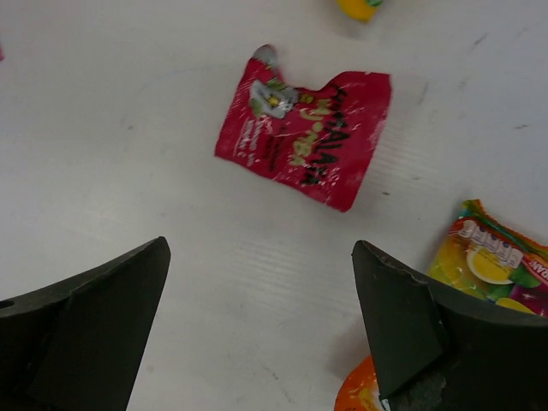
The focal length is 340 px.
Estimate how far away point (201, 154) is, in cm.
24.8
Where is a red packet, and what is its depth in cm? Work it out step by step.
Position in the image: (309, 140)
Opposite edges: (235, 94), (375, 147)
Size in the image = sqrt((375 - 235)^2 + (147 - 94)^2) = 150 px
True size ≈ 9.8 cm
Distance from the camera = focal length * true size / size in the image = 340 * 9.8 / 150 = 22.2 cm
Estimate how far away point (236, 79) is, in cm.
23.7
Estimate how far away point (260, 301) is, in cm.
25.4
